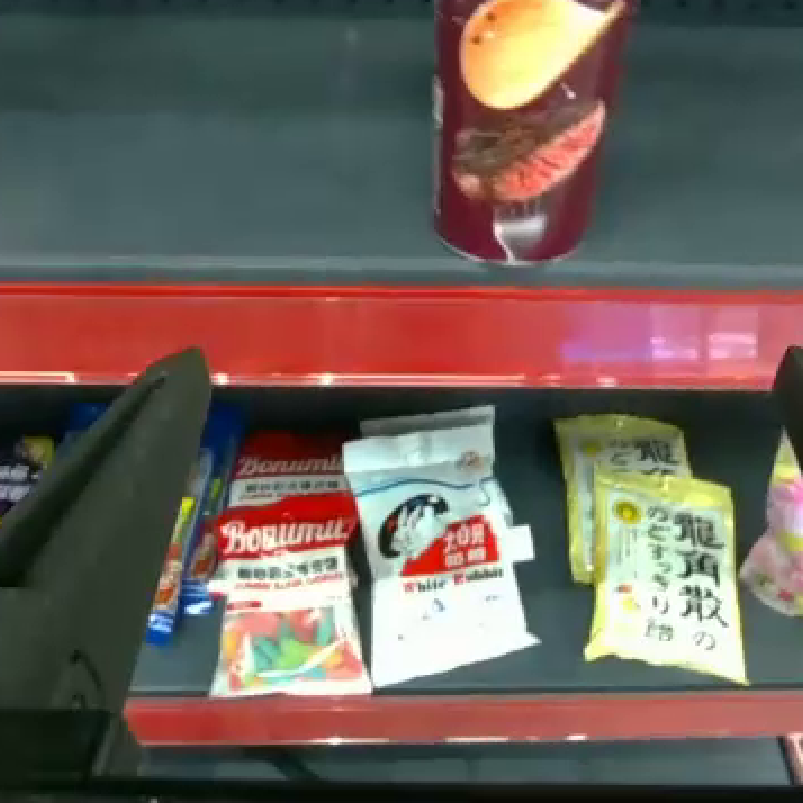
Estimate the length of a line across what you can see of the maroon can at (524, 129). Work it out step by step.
Actual span: about 6.0 cm
Opposite edges: (439, 129), (606, 129)
Apparent span = 606 - 439 = 167 px
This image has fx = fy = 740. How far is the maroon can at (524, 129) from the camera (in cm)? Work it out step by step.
Depth = focal length * actual span / apparent span = 740 * 6.0 / 167 = 26.6 cm
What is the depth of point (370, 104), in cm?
40.3
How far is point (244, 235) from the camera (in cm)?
30.7
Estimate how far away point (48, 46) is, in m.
0.458
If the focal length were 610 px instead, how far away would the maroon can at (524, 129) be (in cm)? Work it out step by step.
Depth = focal length * actual span / apparent span = 610 * 6.0 / 167 = 21.9 cm
